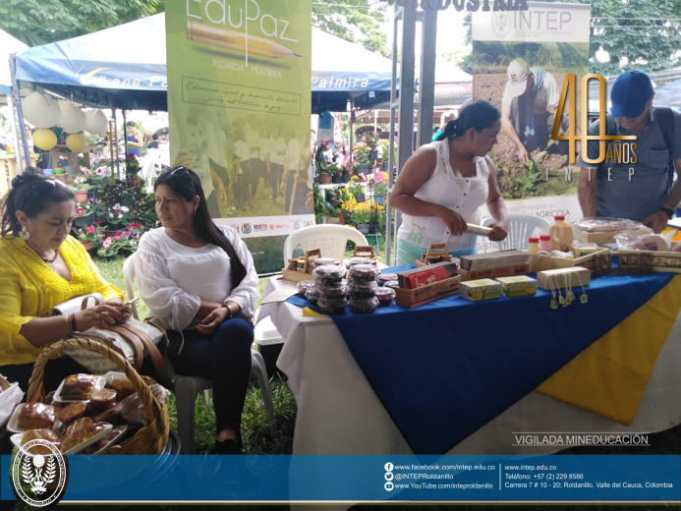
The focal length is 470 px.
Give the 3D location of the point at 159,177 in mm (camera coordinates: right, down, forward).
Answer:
(-723, -312, 1885)

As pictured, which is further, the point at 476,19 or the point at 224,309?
the point at 476,19

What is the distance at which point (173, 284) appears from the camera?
73.9 inches

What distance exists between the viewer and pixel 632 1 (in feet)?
33.9

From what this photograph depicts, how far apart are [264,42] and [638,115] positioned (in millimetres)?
2098

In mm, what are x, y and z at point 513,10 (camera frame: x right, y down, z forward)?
(1223, -1734, 3334)

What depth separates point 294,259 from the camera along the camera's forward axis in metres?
1.98

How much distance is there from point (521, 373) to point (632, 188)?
1.70m

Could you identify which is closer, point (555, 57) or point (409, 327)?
point (409, 327)

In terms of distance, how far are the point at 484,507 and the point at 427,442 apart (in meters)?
0.39

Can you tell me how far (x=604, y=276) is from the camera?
194 centimetres

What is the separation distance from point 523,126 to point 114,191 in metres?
4.37

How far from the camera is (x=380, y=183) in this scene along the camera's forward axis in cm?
727

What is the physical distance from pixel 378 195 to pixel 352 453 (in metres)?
5.45

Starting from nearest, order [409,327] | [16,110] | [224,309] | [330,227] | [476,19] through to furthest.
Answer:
[409,327] → [224,309] → [330,227] → [476,19] → [16,110]

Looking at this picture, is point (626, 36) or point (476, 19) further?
point (626, 36)

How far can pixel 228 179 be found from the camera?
2697 millimetres

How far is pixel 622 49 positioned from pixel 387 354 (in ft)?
41.2

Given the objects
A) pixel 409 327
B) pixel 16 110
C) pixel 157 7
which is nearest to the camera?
pixel 409 327

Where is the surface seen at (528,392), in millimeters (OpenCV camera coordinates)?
(686, 501, 1723)

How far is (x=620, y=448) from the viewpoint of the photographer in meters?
1.99

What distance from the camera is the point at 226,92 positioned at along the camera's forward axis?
256 cm

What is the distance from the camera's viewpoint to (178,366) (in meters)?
1.80
